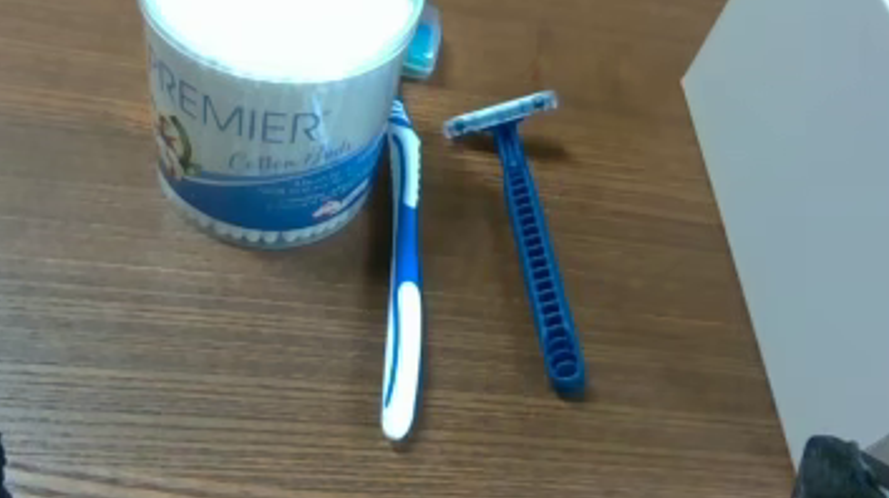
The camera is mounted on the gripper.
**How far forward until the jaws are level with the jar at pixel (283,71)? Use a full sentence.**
In the pointing direction, the distance still to close between the jaws and the jar at pixel (283,71) is 128 mm.

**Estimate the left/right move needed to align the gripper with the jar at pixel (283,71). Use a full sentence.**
The side offset from the fingertips to the jar at pixel (283,71) works out to 31 mm left.

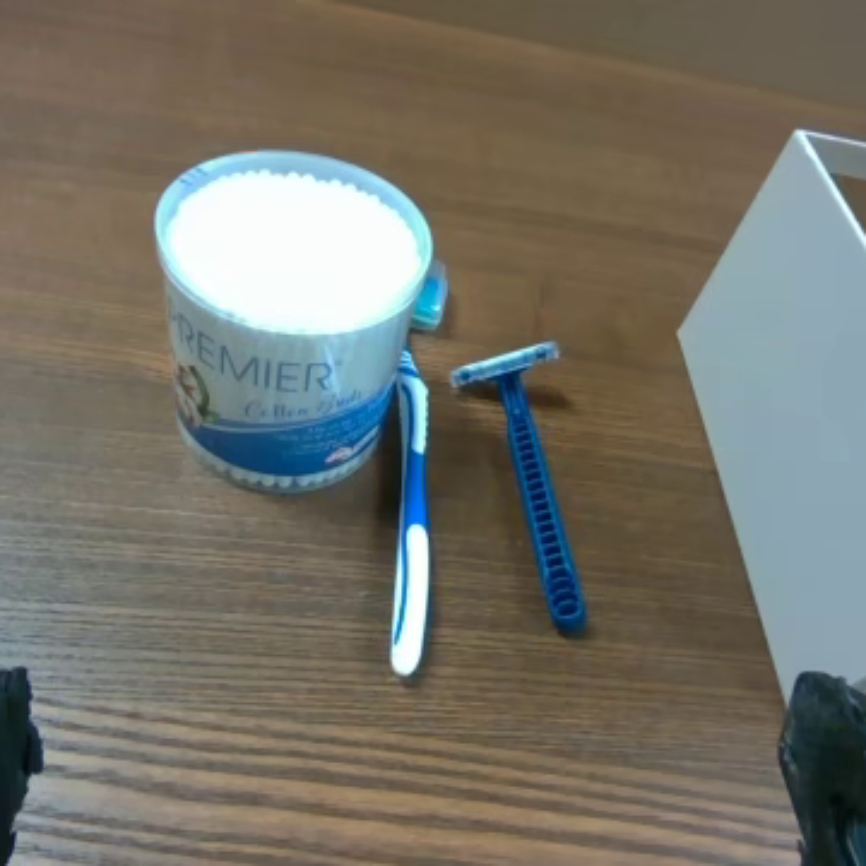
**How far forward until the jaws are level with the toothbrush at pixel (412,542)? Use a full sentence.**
In the pointing direction, the distance still to close between the jaws and the toothbrush at pixel (412,542) is 134 mm.

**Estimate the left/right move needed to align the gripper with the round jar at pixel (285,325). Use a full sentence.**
The side offset from the fingertips to the round jar at pixel (285,325) works out to 34 mm left.

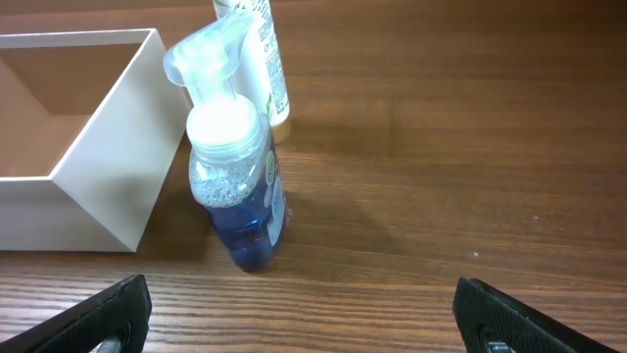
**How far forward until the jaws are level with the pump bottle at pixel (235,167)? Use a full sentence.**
In the pointing direction, the distance still to close between the jaws and the pump bottle at pixel (235,167) is 87 mm.

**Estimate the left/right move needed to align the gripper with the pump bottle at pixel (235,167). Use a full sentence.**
The side offset from the fingertips to the pump bottle at pixel (235,167) works out to 41 mm left.

